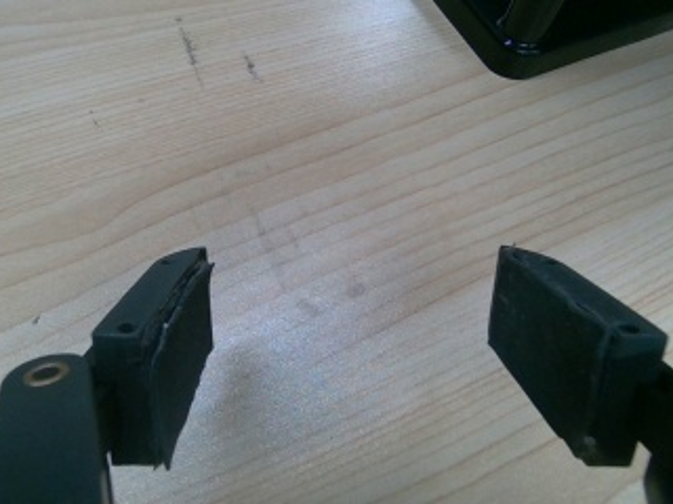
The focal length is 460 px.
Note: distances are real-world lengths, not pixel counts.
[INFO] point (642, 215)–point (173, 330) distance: 16 centimetres
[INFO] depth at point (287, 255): 15 centimetres
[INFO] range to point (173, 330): 7 centimetres
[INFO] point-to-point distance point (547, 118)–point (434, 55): 5 centimetres
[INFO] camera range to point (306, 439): 12 centimetres
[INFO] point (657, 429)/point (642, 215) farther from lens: Point (642, 215)
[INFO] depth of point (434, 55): 19 centimetres
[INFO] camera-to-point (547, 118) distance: 18 centimetres
